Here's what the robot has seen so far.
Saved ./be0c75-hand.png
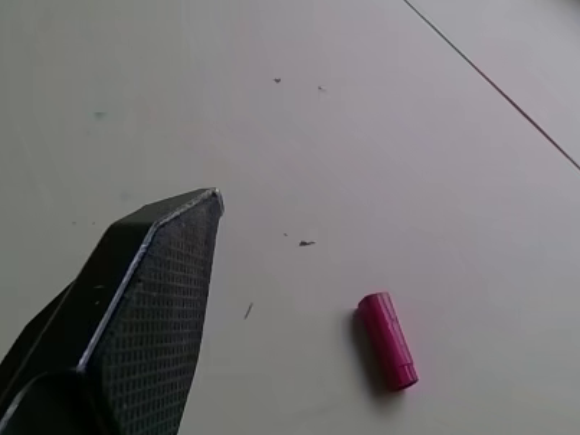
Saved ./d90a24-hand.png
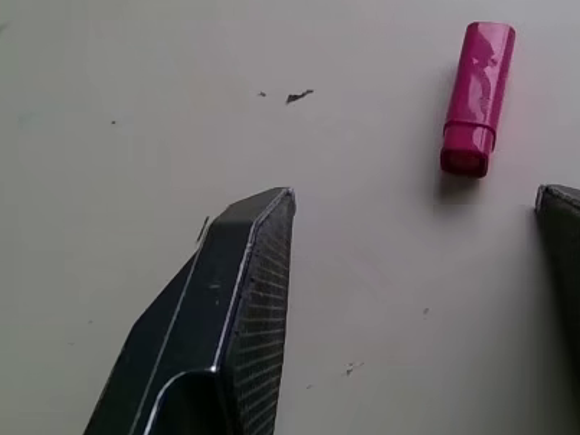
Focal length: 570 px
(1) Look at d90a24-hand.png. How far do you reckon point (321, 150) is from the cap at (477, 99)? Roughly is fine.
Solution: 33 mm
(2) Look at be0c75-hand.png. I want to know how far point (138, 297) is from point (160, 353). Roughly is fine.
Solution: 10 mm
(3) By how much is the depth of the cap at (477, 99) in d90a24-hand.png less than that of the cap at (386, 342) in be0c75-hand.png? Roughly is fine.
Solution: 90 mm
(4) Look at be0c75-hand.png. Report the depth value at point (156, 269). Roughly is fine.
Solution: 76 mm
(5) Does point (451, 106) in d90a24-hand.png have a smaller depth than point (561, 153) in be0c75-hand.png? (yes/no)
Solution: yes
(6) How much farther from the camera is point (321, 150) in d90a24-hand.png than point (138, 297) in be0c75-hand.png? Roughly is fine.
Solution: 46 mm
